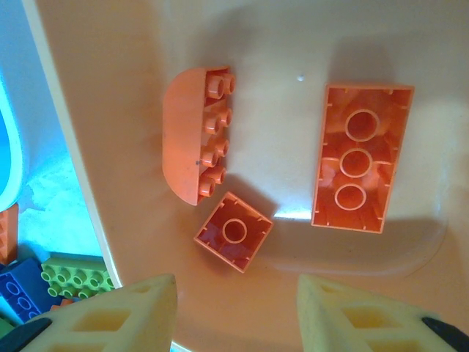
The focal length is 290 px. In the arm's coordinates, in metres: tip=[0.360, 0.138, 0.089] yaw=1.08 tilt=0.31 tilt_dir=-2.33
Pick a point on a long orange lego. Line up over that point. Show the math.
Long orange lego: pixel (9, 216)
Spot straight below the gripper: (275, 195)
Gap right in the image ≈ -0.210 m
Gap up in the image ≈ -0.044 m
Image right, in the arm's axes = (cos(yaw), sin(yaw)) = (cos(1.08), sin(1.08)) = (0.471, 0.882)
Image up, in the arm's axes = (-sin(yaw), cos(yaw)) = (-0.882, 0.471)
Move = gap right × image right + gap up × image up = -0.210 × (0.471, 0.882) + (-0.044) × (-0.882, 0.471) = (-0.060, -0.206) m
New position = tip + move = (0.360, 0.138) + (-0.060, -0.206) = (0.300, -0.068) m
Distance to move = √((-0.060)² + (-0.206)²) = 0.215 m
Lined up before the move (within 0.02 m)? 0.215 ≥ 0.02, so no
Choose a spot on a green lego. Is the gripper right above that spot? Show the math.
Green lego: pixel (72, 278)
Spot straight below the gripper: (275, 195)
Gap right in the image ≈ -0.151 m
Gap up in the image ≈ -0.085 m
Image right, in the arm's axes = (cos(yaw), sin(yaw)) = (cos(1.08), sin(1.08)) = (0.471, 0.882)
Image up, in the arm's axes = (-sin(yaw), cos(yaw)) = (-0.882, 0.471)
Move = gap right × image right + gap up × image up = -0.151 × (0.471, 0.882) + (-0.085) × (-0.882, 0.471) = (0.004, -0.173) m
New position = tip + move = (0.360, 0.138) + (0.004, -0.173) = (0.364, -0.035) m
Distance to move = √(0.004² + (-0.173)²) = 0.173 m
Lined up (within 0.02 m)? 0.173 ≥ 0.02, so no
